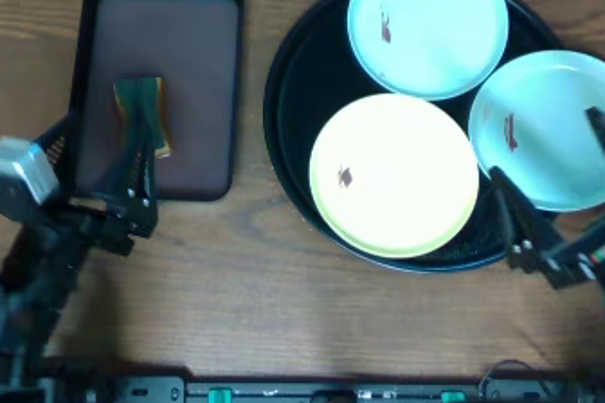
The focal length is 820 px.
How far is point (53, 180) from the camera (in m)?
0.685
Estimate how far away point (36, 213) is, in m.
0.617
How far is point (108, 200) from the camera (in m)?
0.605
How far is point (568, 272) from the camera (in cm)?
61.5
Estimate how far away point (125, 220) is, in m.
0.616
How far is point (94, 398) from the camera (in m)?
0.698
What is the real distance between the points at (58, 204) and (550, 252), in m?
0.358
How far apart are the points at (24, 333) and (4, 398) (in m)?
0.059
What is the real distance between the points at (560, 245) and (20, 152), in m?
0.416
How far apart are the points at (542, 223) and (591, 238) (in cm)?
3.4
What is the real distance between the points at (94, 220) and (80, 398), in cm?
18.7
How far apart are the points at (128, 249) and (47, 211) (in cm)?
6.9
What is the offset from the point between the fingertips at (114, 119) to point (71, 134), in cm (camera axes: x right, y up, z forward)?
-4.0, -1.3, 1.6
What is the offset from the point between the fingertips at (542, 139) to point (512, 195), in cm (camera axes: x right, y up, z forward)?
-3.4, -3.8, -3.5
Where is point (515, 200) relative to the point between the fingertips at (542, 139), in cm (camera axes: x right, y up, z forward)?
-3.2, -4.2, -3.8
